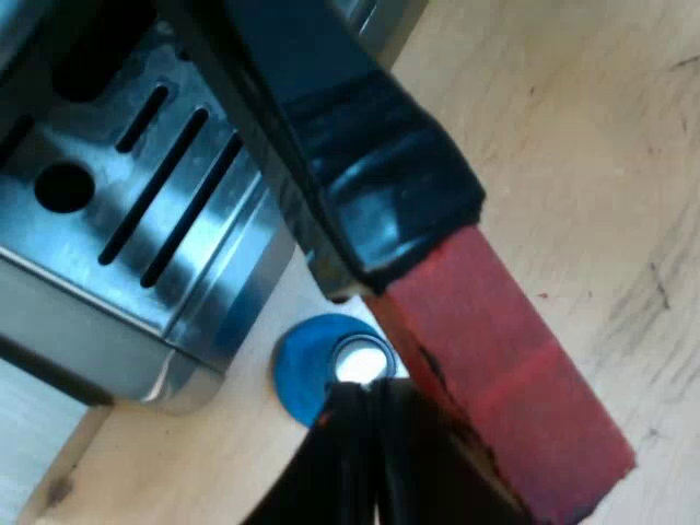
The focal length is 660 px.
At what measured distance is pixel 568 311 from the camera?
314 mm

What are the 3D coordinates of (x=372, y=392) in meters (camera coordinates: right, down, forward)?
(0.002, 0.018, 0.108)

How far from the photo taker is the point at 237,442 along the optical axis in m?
0.274

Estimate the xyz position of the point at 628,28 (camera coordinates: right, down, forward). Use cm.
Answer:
(14.0, -13.1, 34.9)

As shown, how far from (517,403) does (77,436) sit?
17.5cm

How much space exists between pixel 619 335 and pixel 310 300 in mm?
149

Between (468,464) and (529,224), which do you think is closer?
(468,464)

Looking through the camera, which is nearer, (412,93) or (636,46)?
(412,93)

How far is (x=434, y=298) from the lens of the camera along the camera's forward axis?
0.104 m

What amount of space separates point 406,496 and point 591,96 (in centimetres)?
30.3

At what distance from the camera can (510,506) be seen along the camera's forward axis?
0.076 m

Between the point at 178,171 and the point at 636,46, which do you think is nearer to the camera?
the point at 178,171

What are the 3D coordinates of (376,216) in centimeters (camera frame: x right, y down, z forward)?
(0.3, -1.0, 10.0)

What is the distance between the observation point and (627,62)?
345mm

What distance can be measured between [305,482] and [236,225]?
0.531 ft

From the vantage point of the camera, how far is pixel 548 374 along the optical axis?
10.4 cm

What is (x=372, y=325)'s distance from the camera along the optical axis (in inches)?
11.54

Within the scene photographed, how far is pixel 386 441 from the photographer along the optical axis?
9.4 cm

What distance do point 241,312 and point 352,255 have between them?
15.1 centimetres

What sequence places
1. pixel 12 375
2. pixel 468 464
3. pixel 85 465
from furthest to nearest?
1. pixel 85 465
2. pixel 12 375
3. pixel 468 464

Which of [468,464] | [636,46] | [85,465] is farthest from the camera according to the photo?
[636,46]

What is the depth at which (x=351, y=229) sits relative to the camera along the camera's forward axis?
0.099 meters

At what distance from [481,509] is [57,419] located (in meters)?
0.179
